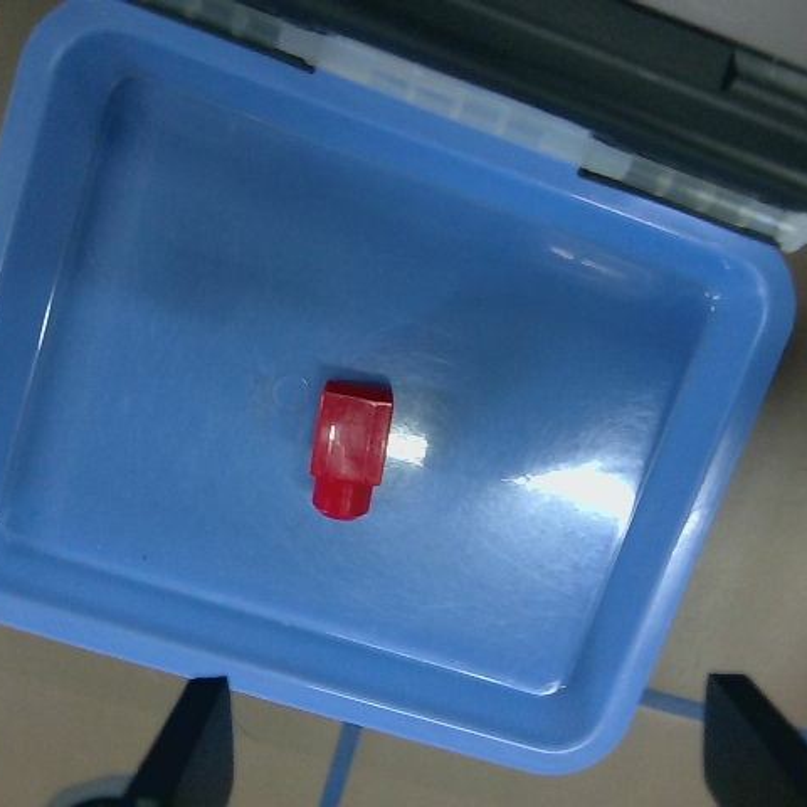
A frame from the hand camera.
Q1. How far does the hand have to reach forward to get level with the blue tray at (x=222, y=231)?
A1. About 7.7 in

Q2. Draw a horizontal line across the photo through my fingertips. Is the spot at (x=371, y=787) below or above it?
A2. Below

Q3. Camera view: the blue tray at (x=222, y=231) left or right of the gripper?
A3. Left

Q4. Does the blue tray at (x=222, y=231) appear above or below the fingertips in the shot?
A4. Above

